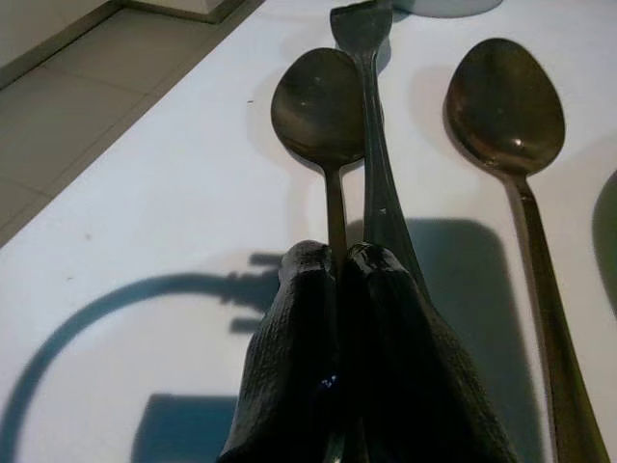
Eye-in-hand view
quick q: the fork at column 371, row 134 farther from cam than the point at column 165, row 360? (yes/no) Yes.
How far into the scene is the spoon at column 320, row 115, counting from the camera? 15 centimeters.
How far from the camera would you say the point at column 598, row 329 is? 10 centimeters.
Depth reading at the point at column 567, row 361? 9 centimeters.
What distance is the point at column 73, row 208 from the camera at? 13 centimeters.
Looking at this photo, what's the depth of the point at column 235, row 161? 13 centimeters.
